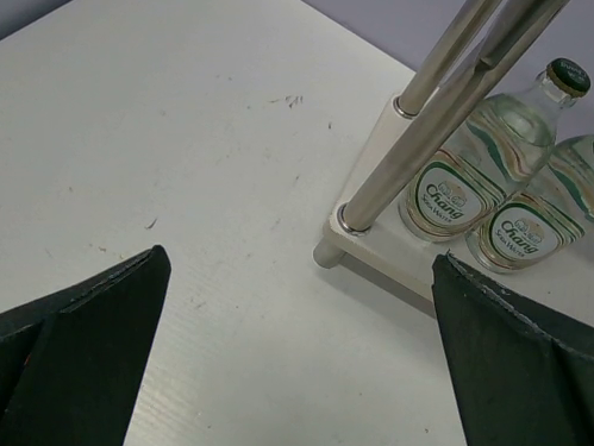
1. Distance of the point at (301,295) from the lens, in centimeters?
39.5 centimeters
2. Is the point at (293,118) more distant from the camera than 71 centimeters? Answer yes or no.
no
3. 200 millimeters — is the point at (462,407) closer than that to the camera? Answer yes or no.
yes
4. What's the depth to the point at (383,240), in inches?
14.5 inches
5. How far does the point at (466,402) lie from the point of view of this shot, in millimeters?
117 millimeters
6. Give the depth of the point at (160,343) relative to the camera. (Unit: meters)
0.342 meters
